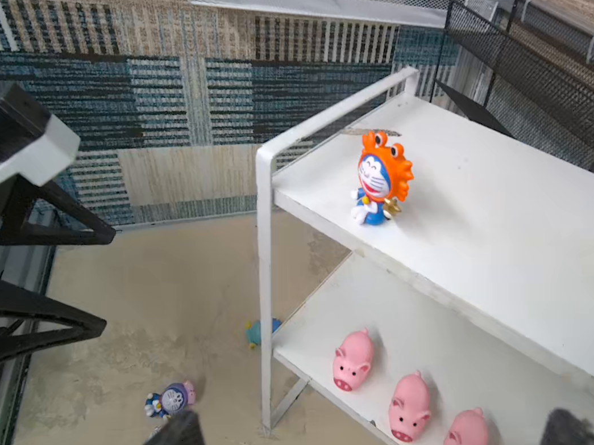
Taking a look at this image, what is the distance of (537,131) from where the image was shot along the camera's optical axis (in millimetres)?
576

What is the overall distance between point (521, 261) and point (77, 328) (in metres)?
0.294

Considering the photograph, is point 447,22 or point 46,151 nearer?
point 46,151

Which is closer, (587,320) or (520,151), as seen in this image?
(587,320)

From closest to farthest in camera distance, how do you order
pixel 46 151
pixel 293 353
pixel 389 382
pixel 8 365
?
1. pixel 46 151
2. pixel 389 382
3. pixel 293 353
4. pixel 8 365

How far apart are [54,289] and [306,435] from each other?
1.319 ft

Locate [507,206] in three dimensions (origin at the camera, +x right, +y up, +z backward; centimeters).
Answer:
(14.6, 1.1, -24.3)

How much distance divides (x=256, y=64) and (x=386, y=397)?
20.26 inches

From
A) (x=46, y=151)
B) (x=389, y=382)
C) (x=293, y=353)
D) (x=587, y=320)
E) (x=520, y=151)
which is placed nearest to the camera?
(x=587, y=320)

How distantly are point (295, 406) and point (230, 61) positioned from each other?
48.3cm

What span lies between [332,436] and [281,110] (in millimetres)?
493

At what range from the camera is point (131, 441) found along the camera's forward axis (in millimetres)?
469

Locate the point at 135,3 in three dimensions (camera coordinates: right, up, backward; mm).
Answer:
(-207, 274, -563)

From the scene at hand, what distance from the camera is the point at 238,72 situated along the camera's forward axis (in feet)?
2.117

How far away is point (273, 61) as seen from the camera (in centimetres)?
64.4

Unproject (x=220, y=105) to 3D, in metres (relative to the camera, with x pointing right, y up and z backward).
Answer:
(-0.118, 0.183, -0.674)

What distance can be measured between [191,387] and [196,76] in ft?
1.384

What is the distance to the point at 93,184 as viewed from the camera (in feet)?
2.357

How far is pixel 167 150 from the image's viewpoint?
2.314ft

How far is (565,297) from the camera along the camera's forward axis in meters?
0.188

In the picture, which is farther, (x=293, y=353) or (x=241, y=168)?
(x=241, y=168)

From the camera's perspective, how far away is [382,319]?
1.259ft

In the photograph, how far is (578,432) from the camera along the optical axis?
0.242 ft
